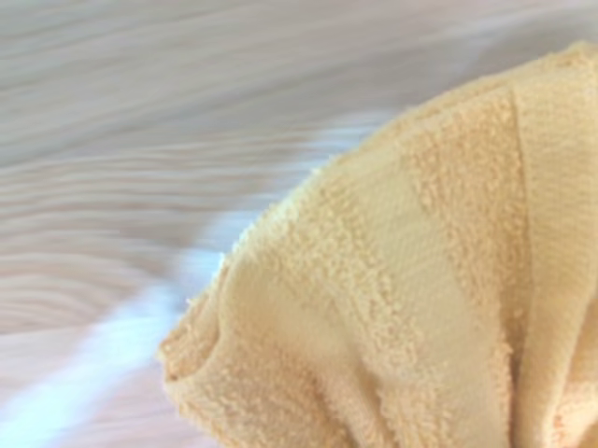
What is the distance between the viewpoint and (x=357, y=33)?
0.163 metres

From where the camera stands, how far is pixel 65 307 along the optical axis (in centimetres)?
16.9

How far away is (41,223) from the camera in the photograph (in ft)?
0.554

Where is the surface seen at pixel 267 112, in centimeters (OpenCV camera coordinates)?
(-1.2, -3.4, 16.5)

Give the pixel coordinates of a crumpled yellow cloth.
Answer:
(421, 300)

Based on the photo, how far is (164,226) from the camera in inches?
6.57

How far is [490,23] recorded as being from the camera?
0.528 ft

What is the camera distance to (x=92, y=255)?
0.168 meters

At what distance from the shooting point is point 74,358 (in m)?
0.169

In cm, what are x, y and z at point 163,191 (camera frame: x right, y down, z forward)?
(-4.3, -1.1, 16.7)

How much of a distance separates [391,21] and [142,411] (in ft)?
0.446

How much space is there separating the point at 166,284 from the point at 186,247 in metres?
0.012

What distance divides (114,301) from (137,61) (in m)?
0.071

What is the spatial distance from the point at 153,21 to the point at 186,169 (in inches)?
1.75

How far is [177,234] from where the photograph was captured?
0.167 m
